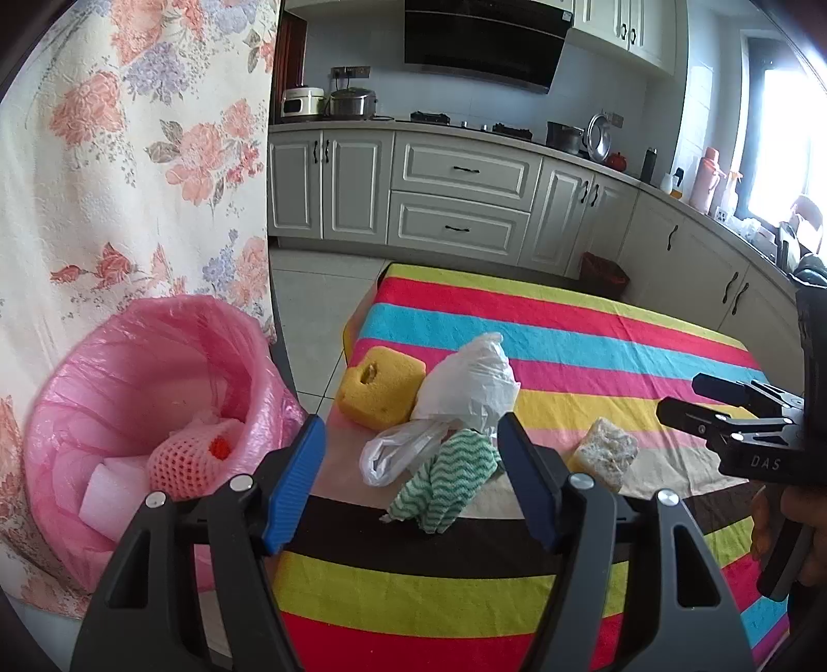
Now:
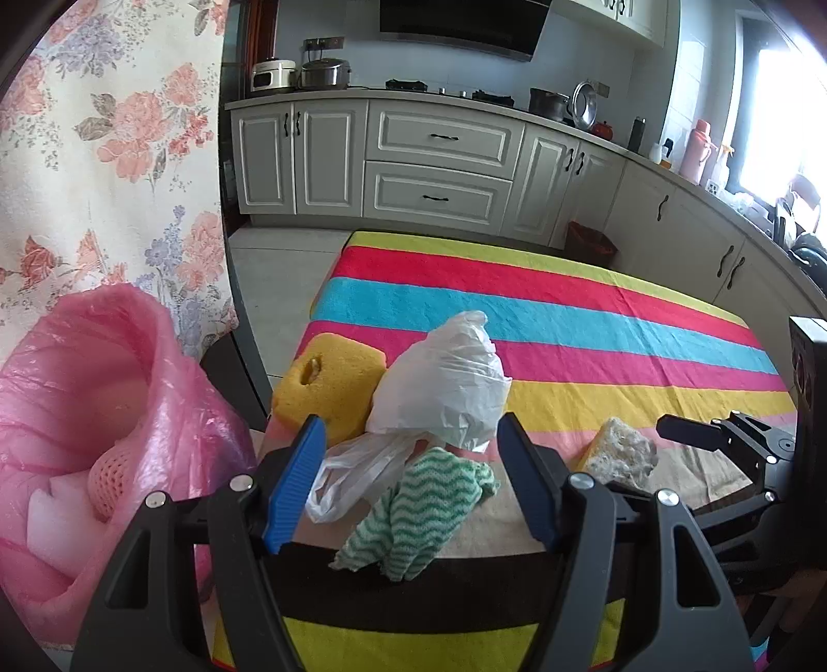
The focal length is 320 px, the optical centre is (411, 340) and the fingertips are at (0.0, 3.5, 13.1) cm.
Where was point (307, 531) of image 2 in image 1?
[365, 493]
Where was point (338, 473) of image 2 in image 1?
[390, 449]
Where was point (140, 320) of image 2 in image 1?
[222, 327]
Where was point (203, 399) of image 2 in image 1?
[282, 390]
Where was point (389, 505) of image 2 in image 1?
[430, 469]
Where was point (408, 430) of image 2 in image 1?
[444, 417]
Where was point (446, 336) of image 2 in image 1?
[473, 349]
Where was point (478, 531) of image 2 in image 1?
[494, 499]
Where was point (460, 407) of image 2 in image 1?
[482, 400]
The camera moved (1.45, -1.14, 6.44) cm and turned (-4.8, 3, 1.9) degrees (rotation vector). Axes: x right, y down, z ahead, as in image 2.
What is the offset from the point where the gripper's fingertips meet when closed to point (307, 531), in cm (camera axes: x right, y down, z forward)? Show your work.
Same point in image 1: (365, 493)
Lens distortion: too large to triangulate
Depth: about 14.4 cm
Right of the camera: about -5.6 cm
Down from the camera: about 10.3 cm
From the fingertips = (right, down, depth) - fingertips = (-5.6, 10.3, 14.4) - (0.0, 3.5, 13.1) = (-5.6, 6.8, 1.3) cm
Is that point where the fingertips would close? no
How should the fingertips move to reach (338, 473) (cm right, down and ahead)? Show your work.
Same point in image 1: (390, 449)
Lens distortion: too large to triangulate
Depth: about 15.2 cm
Right of the camera: about -3.8 cm
Down from the camera: about 6.9 cm
From the fingertips = (right, down, depth) - fingertips = (-3.8, 6.9, 15.2) - (0.0, 3.5, 13.1) = (-3.8, 3.4, 2.1) cm
Is that point where the fingertips would close? no
